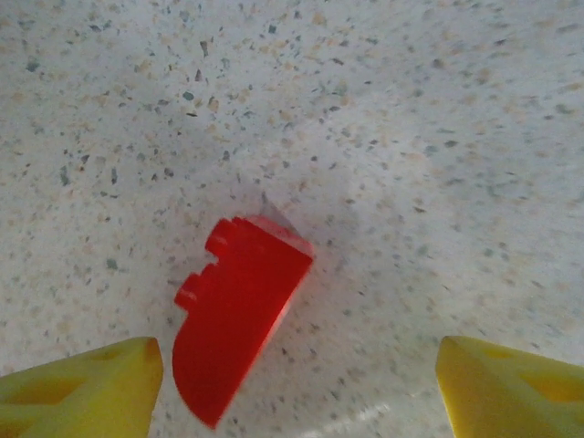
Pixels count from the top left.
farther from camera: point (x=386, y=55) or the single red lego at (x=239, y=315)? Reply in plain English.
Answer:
Comparing the single red lego at (x=239, y=315) and point (x=386, y=55), the more distant object is point (x=386, y=55).
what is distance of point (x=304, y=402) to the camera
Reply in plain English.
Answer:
The camera depth at point (x=304, y=402) is 4.5 inches.
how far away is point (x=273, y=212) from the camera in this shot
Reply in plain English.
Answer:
Relative to the camera, point (x=273, y=212) sits at a depth of 4.4 inches.
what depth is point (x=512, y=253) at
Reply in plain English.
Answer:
The photo places point (x=512, y=253) at a depth of 4.4 inches.
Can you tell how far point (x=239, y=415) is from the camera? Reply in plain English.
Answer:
Measured from the camera, point (x=239, y=415) is 4.6 inches away.
